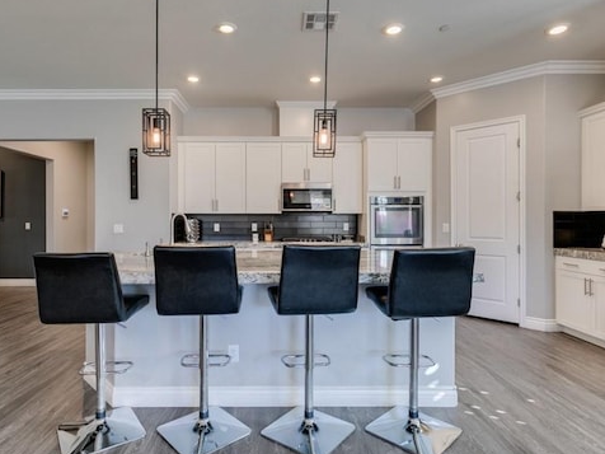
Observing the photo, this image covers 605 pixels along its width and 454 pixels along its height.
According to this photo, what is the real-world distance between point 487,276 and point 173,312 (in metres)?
3.77

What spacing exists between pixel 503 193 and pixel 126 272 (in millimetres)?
4021

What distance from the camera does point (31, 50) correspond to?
3.32 m

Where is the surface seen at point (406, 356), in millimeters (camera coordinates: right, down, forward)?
(646, 814, 2428)

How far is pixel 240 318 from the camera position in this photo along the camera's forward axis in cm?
243

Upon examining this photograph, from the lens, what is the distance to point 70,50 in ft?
11.0

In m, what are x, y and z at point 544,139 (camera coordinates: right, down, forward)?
(2.56, -0.94, 4.08)

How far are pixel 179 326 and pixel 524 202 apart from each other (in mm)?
3784

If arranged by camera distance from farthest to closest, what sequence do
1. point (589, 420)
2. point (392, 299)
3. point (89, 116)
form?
point (89, 116) > point (589, 420) > point (392, 299)

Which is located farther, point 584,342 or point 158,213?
point 158,213

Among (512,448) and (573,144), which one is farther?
(573,144)

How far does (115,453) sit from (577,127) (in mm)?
4987

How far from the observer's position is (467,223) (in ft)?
15.0

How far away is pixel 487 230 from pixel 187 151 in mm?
3906

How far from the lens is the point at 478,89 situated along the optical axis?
445 centimetres

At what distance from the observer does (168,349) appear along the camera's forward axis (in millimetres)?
2413

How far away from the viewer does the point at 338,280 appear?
6.48 feet

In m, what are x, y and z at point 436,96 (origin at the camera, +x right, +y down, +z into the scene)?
(1.68, -1.66, 4.74)

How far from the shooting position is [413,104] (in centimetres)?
535

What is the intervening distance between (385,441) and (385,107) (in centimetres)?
455

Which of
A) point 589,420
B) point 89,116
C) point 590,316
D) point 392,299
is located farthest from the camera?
point 89,116

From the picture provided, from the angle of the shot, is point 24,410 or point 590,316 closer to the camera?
point 24,410

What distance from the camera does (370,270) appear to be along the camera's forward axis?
2196 millimetres
